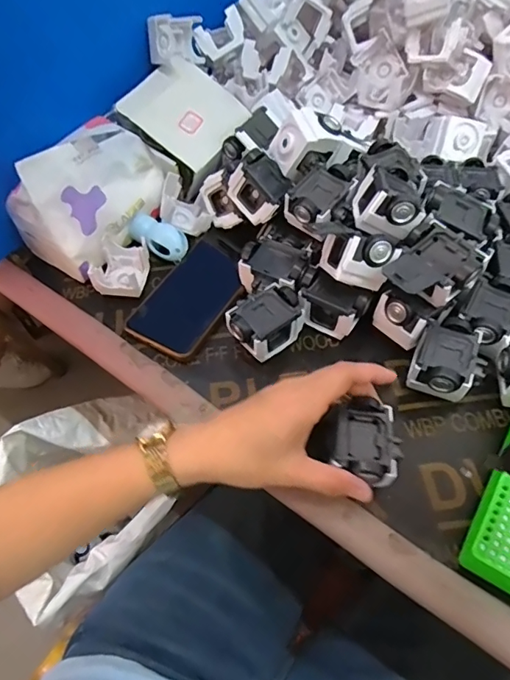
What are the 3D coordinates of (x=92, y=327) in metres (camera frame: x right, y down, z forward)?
(-0.157, -0.011, 0.448)

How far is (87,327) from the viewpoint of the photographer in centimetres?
44.6

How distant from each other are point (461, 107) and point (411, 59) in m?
0.085

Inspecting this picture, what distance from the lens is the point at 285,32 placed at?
1.975ft

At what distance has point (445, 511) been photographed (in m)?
0.346

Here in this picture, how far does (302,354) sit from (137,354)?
15.0 centimetres

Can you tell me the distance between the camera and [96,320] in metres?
0.456

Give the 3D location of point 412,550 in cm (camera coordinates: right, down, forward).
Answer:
(10.9, 14.6, 32.2)

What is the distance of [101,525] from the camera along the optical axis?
0.329 meters

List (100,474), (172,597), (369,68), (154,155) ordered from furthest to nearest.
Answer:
1. (369,68)
2. (154,155)
3. (172,597)
4. (100,474)

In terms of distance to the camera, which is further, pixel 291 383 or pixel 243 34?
pixel 243 34

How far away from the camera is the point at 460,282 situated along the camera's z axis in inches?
14.71

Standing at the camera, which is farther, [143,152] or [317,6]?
[317,6]

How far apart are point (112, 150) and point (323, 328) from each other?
271 millimetres

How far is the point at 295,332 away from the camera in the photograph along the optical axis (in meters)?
0.426

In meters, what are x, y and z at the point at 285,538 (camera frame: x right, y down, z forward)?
(0.035, 0.225, 0.520)

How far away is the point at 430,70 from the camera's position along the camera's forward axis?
572mm

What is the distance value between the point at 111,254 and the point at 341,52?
0.393 metres

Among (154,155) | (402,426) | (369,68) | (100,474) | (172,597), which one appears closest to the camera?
(100,474)

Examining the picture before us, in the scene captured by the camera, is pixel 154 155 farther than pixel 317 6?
No

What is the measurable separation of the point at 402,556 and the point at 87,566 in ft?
1.211

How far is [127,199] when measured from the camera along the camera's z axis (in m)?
0.487

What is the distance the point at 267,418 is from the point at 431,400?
0.165 meters
